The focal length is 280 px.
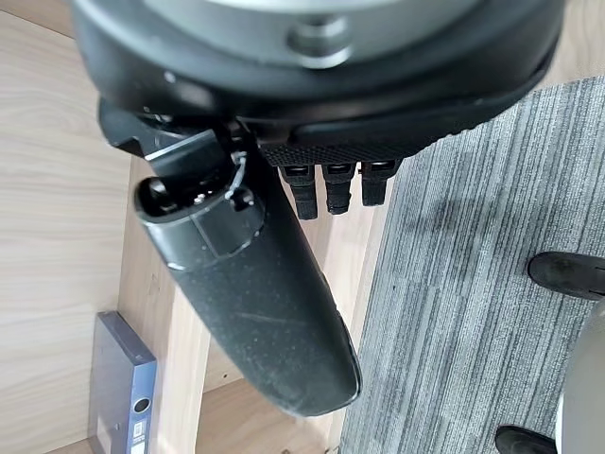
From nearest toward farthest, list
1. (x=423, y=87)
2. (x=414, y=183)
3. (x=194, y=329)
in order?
1. (x=423, y=87)
2. (x=194, y=329)
3. (x=414, y=183)

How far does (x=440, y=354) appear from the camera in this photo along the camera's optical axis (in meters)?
0.602

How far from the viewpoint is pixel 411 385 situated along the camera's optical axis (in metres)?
0.639

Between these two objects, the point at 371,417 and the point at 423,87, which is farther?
the point at 371,417

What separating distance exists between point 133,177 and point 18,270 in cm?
23.0

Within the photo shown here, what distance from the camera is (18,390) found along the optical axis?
0.483 meters

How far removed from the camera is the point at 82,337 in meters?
0.541

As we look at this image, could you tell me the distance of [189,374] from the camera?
0.389m

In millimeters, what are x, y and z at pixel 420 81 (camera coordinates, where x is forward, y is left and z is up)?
(45, -19, 24)

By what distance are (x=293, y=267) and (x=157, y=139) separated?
0.036 meters

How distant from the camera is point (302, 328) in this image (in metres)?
0.065

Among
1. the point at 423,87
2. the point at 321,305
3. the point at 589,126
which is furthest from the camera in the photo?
the point at 589,126

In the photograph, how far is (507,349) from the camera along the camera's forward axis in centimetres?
53.1

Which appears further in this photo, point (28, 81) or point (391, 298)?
point (391, 298)

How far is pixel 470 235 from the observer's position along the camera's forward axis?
1.876 ft

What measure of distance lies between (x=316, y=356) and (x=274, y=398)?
19 millimetres

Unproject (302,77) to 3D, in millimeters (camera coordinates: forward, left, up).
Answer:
(45, 0, 25)

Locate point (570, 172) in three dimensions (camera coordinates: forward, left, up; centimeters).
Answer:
(48.1, -45.4, 10.6)

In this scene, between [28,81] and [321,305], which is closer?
[321,305]

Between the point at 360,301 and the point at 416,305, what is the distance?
12.2 centimetres

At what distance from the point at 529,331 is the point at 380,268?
29.4cm

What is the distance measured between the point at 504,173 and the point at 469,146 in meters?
0.086

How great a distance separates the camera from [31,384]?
496 mm
